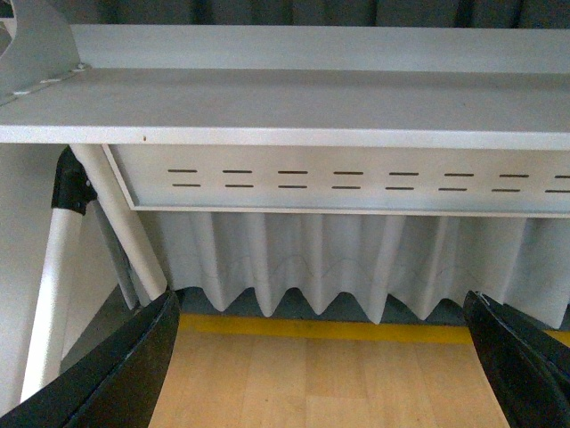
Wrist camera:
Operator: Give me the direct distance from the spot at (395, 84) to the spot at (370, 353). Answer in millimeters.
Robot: About 540 mm.
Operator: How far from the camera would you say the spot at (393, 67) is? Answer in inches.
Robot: About 20.7 in.
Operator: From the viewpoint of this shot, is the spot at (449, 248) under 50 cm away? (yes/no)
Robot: No.
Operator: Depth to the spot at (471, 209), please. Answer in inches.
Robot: About 22.3 in.
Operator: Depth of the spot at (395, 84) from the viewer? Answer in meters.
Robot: About 0.484 m.
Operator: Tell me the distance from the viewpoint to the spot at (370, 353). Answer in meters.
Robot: About 0.750 m.
